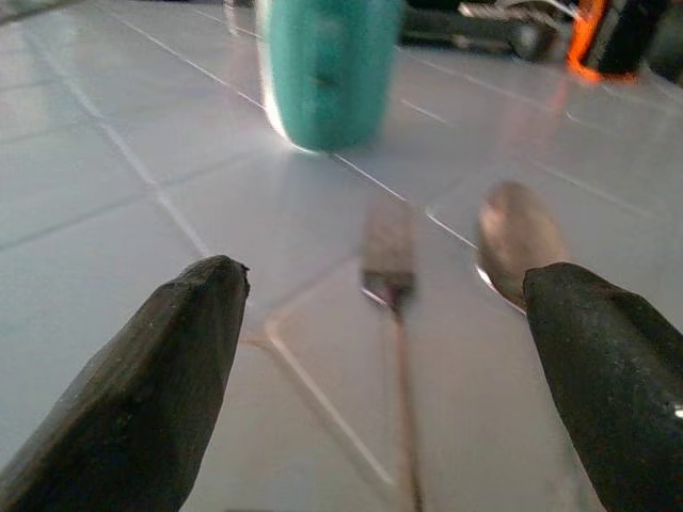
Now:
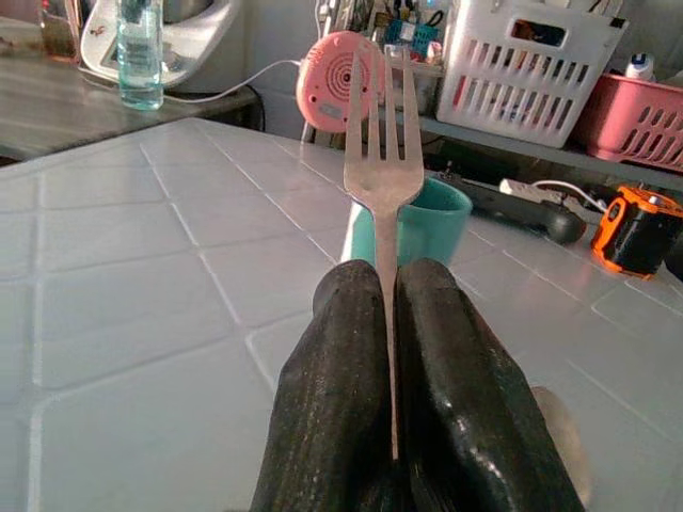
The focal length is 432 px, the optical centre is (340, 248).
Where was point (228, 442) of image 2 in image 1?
[138, 297]
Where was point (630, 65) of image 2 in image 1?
out of view
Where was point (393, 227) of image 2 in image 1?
moved
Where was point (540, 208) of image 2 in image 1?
[503, 24]
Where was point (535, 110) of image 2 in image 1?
out of view
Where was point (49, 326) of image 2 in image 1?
out of view
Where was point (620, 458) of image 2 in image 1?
[603, 245]
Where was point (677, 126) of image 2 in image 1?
out of view
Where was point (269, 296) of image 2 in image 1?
[188, 152]
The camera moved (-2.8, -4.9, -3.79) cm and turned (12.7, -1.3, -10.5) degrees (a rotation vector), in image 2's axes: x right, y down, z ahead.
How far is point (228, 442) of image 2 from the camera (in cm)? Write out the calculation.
Match in image 1: (138, 297)
Lens distortion: small
With the camera's turn undone = (138, 297) rotated by (-12.7, 1.3, 10.5) degrees = (127, 358)
Shift in x = 127 - 228 = -101 px
Pixels from centre = 127 - 340 = -213 px
Depth = (focal length × move right - pixels from centre × move ahead) / shift = (432 × (-2.8) - (-213) × (-3.79)) / (-101) = (-1209.6 - 807.27) / (-101) = -2016.87 / (-101) = 20.0 cm
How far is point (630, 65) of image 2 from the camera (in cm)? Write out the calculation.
Match in image 1: out of view, so can't triangulate
Estimated depth ≈ 63.6 cm
